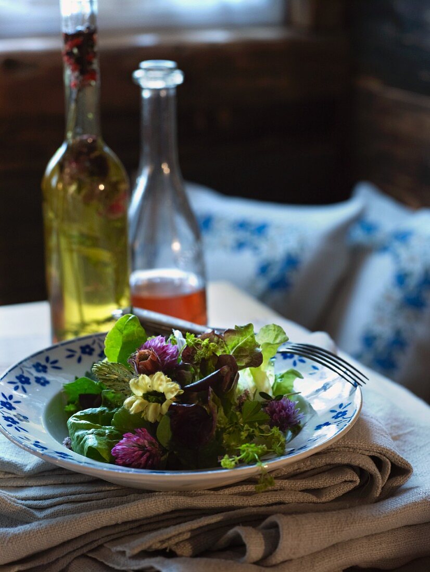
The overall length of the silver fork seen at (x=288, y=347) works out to eight inches.
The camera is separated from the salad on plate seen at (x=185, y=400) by twenty-nine inches.
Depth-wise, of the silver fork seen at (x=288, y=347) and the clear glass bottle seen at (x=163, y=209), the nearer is the silver fork.
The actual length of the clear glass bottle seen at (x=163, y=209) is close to ten inches.
